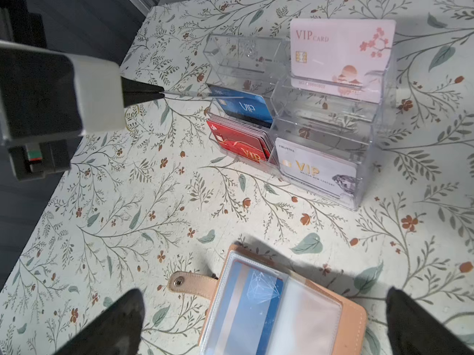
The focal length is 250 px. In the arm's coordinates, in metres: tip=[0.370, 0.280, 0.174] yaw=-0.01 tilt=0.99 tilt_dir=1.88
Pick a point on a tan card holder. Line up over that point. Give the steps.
Tan card holder: pixel (349, 336)
Spot straight below the gripper: (334, 295)
Error right in the image ≈ 0.008 m
Error up in the image ≈ -0.027 m
Image right, in the arm's axes = (cos(yaw), sin(yaw)) = (cos(-0.01), sin(-0.01)) = (1.000, -0.010)
Image up, in the arm's axes = (-sin(yaw), cos(yaw)) = (0.010, 1.000)
Move = error right × image right + error up × image up = 0.008 × (1.000, -0.010) + (-0.027) × (0.010, 1.000) = (0.008, -0.027) m
Target = tip + move = (0.370, 0.280) + (0.008, -0.027) = (0.378, 0.253) m
Distance to move = √(0.008² + (-0.027)²) = 0.028 m
Lined up before the move (within 0.02 m)? 0.028 ≥ 0.02, so no
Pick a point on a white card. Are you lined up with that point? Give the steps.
White card: pixel (315, 169)
Spot straight below the gripper: (334, 295)
Error right in the image ≈ -0.001 m
Error up in the image ≈ 0.104 m
Image right, in the arm's axes = (cos(yaw), sin(yaw)) = (cos(-0.01), sin(-0.01)) = (1.000, -0.010)
Image up, in the arm's axes = (-sin(yaw), cos(yaw)) = (0.010, 1.000)
Move = error right × image right + error up × image up = -0.001 × (1.000, -0.010) + 0.104 × (0.010, 1.000) = (0.000, 0.104) m
Target = tip + move = (0.370, 0.280) + (0.000, 0.104) = (0.370, 0.384) m
Distance to move = √(0.000² + 0.104²) = 0.104 m
Lined up (within 0.02 m)? 0.104 ≥ 0.02, so no
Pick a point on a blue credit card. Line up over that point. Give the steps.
Blue credit card: pixel (250, 314)
Spot straight below the gripper: (334, 295)
Error right in the image ≈ -0.081 m
Error up in the image ≈ -0.016 m
Image right, in the arm's axes = (cos(yaw), sin(yaw)) = (cos(-0.01), sin(-0.01)) = (1.000, -0.010)
Image up, in the arm's axes = (-sin(yaw), cos(yaw)) = (0.010, 1.000)
Move = error right × image right + error up × image up = -0.081 × (1.000, -0.010) + (-0.016) × (0.010, 1.000) = (-0.081, -0.015) m
Target = tip + move = (0.370, 0.280) + (-0.081, -0.015) = (0.289, 0.265) m
Distance to move = √((-0.081)² + (-0.015)²) = 0.082 m
Lined up before the move (within 0.02 m)? 0.082 ≥ 0.02, so no
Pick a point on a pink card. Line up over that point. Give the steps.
Pink card: pixel (341, 47)
Spot straight below the gripper: (334, 295)
Error right in the image ≈ 0.044 m
Error up in the image ≈ 0.166 m
Image right, in the arm's axes = (cos(yaw), sin(yaw)) = (cos(-0.01), sin(-0.01)) = (1.000, -0.010)
Image up, in the arm's axes = (-sin(yaw), cos(yaw)) = (0.010, 1.000)
Move = error right × image right + error up × image up = 0.044 × (1.000, -0.010) + 0.166 × (0.010, 1.000) = (0.046, 0.166) m
Target = tip + move = (0.370, 0.280) + (0.046, 0.166) = (0.416, 0.446) m
Distance to move = √(0.046² + 0.166²) = 0.172 m
Lined up before the move (within 0.02 m)? 0.172 ≥ 0.02, so no
